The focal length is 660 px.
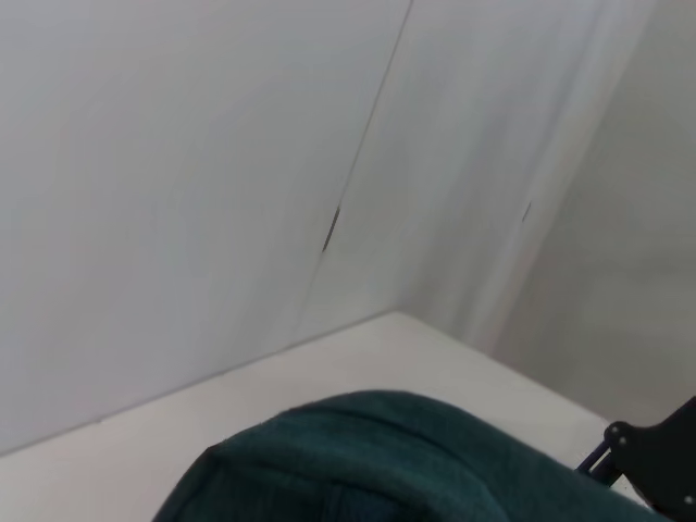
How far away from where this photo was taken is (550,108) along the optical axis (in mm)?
1024

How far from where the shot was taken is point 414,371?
0.71 metres

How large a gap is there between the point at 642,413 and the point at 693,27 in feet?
2.71

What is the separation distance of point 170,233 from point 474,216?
2.021ft

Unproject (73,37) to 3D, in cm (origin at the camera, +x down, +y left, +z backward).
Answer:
(-10.1, 11.9, -29.7)

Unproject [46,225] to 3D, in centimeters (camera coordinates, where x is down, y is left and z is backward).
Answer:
(-1.9, 14.6, -33.2)

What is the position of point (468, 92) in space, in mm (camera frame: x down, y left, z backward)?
(-184, -136, -713)

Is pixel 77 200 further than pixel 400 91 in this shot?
No

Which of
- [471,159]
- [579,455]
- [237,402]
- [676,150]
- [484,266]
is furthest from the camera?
[676,150]

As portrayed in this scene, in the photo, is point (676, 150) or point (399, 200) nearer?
point (399, 200)

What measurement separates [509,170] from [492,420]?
1.477 feet

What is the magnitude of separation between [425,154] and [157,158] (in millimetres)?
376

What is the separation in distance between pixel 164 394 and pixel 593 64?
0.95 metres

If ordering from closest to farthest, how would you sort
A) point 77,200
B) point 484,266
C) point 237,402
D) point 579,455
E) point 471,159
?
point 77,200
point 237,402
point 579,455
point 471,159
point 484,266

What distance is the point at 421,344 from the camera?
79.2cm

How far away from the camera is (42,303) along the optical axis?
0.35m

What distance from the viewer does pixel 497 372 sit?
0.80 metres

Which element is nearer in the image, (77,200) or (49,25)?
(49,25)

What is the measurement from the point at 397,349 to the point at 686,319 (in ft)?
3.11

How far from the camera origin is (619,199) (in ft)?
4.79

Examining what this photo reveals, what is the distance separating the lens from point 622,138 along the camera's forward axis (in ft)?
4.75

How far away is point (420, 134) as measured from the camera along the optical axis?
659 mm

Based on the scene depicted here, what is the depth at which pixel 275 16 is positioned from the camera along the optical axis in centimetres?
40.3
